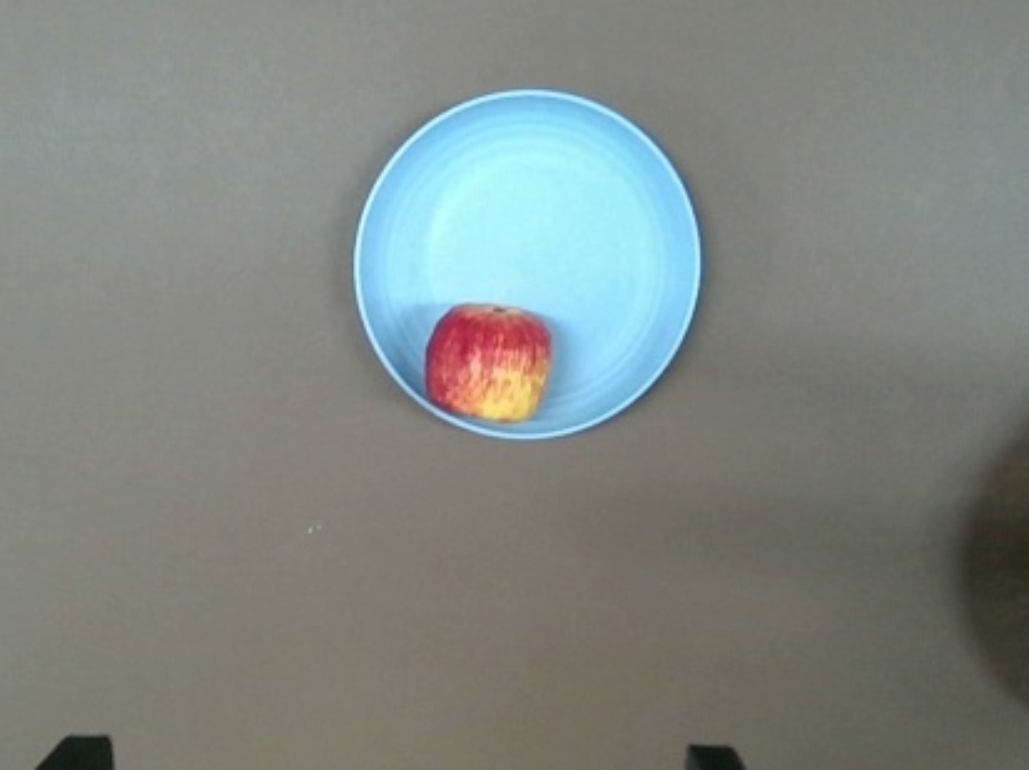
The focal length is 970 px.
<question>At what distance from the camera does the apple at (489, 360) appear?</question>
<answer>I'd estimate 0.526 metres.</answer>
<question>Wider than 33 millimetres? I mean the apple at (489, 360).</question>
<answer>yes</answer>
